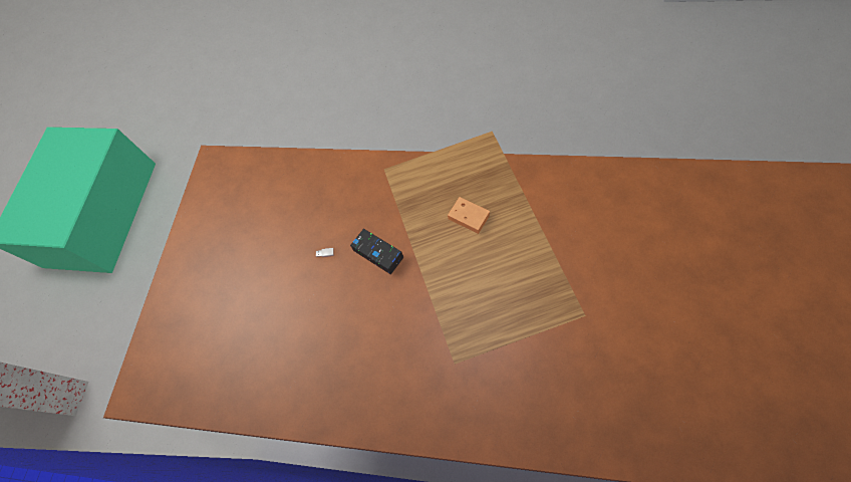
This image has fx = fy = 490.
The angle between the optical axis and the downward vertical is 26 deg.
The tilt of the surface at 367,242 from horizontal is 0 deg.
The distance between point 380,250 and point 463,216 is 18 cm.
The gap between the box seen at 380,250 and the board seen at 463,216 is 12 cm.
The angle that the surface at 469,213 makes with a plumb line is 88 deg.
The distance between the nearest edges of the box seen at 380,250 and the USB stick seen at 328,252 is 4 cm.
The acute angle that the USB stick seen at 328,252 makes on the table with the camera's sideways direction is 5 deg.
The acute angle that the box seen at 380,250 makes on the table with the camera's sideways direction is 35 deg.
